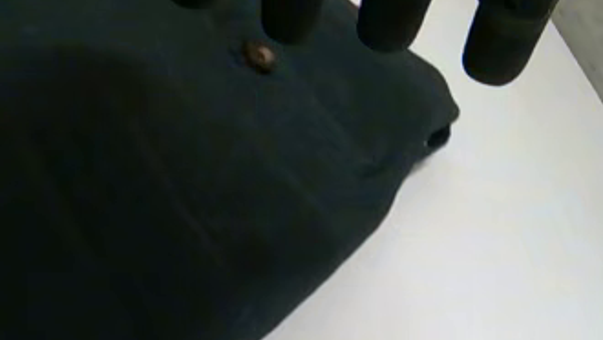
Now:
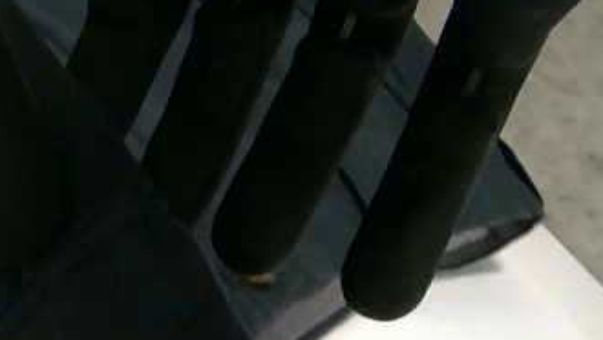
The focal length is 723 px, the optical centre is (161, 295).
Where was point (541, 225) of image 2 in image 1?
[584, 76]
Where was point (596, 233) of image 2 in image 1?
out of view
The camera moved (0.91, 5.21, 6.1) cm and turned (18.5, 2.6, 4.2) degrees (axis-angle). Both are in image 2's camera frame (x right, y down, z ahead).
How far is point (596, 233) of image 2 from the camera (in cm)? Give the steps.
In image 1: out of view, so can't triangulate
Estimated depth ≈ 58.3 cm
